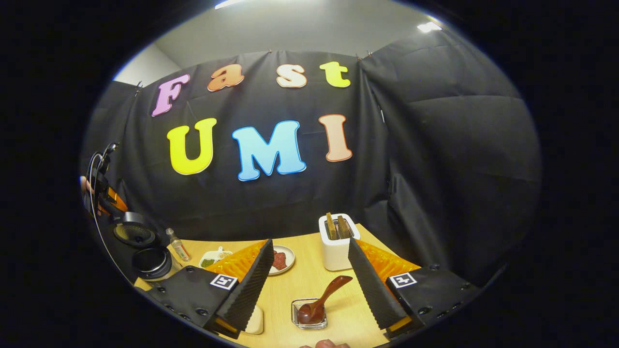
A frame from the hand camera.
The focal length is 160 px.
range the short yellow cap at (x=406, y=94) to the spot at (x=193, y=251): No short yellow cap in view
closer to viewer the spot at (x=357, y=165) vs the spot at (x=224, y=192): The spot at (x=224, y=192)
